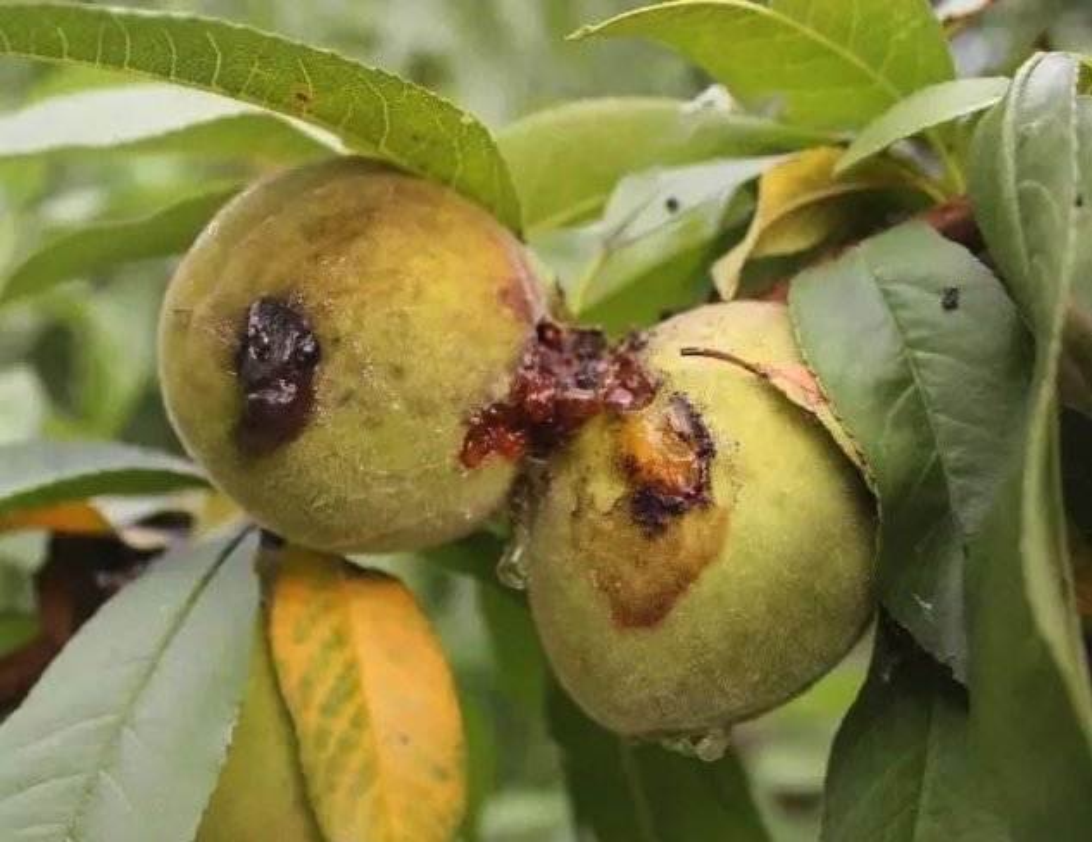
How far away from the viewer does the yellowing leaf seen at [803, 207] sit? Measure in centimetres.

approx. 28.3 cm

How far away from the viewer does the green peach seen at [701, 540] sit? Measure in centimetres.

approx. 24.4 cm

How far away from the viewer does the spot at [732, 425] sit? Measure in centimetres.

approx. 24.7 cm

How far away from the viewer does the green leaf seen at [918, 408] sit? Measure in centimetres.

approx. 24.0 cm

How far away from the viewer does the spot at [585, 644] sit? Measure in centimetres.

approx. 25.1 cm

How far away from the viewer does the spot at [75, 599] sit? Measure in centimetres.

approx. 31.6 cm

